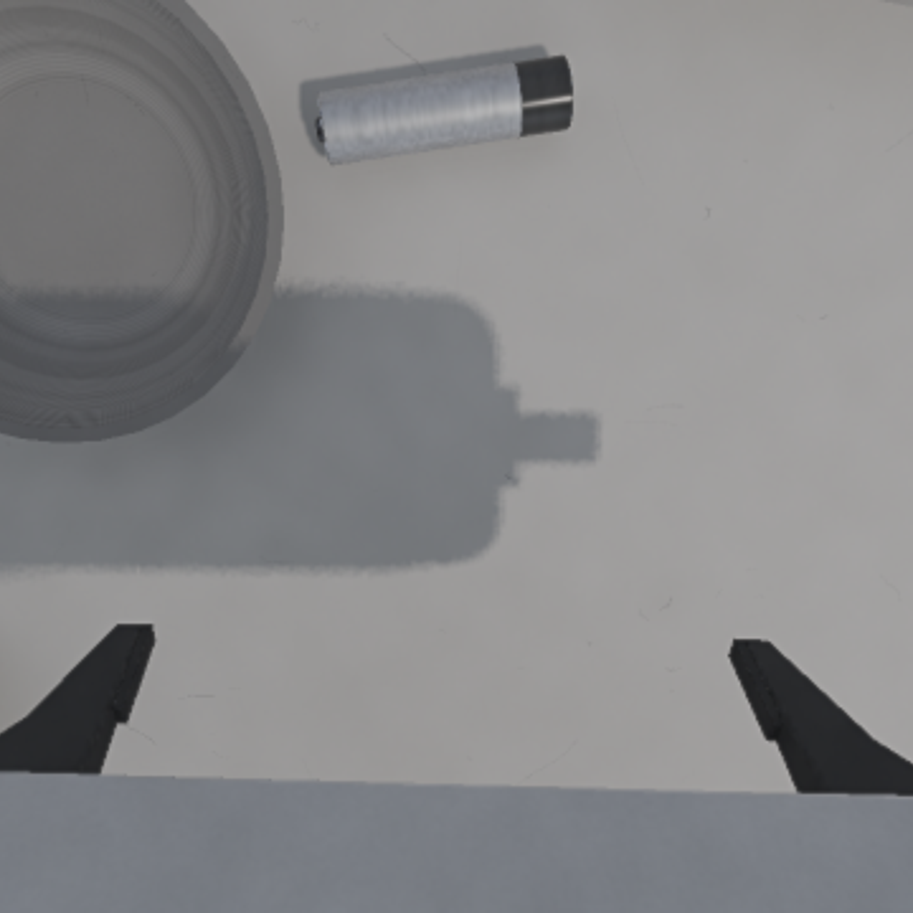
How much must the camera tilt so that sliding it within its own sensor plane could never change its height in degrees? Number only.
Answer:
20
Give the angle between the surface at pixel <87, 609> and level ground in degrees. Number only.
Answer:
0
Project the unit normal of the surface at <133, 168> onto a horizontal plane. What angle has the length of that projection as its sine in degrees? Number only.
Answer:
0
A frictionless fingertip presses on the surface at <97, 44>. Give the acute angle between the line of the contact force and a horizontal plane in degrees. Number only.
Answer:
47
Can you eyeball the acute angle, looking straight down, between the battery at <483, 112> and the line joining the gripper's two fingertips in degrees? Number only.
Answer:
9
